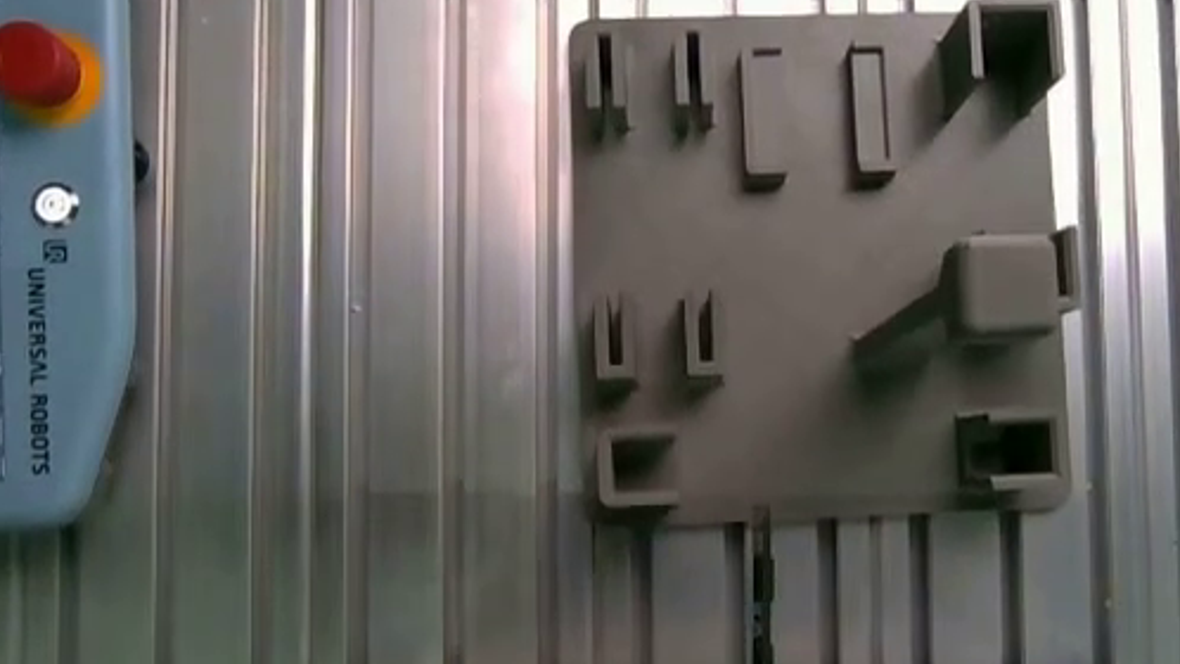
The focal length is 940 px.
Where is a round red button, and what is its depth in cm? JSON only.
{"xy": [29, 65], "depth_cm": 33.8}
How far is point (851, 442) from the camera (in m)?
0.397
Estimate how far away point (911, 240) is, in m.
0.399
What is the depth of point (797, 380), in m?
0.396
